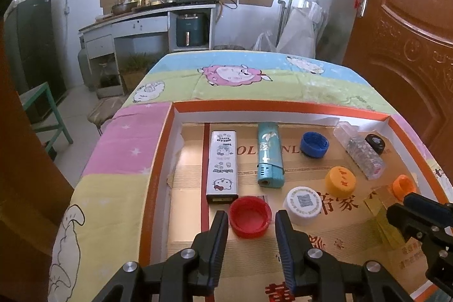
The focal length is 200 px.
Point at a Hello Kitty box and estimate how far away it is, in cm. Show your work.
Location: (222, 166)
Edges: (208, 166), (237, 166)
Apparent span = 237 - 208 = 29 px
Actual span ≈ 2.4 cm
Depth = focal length × actual span / apparent span = 200 × 2.4 / 29 = 16.6 cm
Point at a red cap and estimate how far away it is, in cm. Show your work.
Location: (250, 219)
Edges: (250, 195), (250, 238)
Apparent span = 238 - 195 = 43 px
Actual span ≈ 3.1 cm
Depth = focal length × actual span / apparent span = 200 × 3.1 / 43 = 14.4 cm
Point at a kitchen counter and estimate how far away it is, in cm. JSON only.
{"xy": [143, 19], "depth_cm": 95.9}
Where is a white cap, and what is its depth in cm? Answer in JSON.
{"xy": [303, 205], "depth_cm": 14.2}
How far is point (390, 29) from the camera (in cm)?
48.4
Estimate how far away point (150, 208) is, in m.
0.118
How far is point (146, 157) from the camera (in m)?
0.175
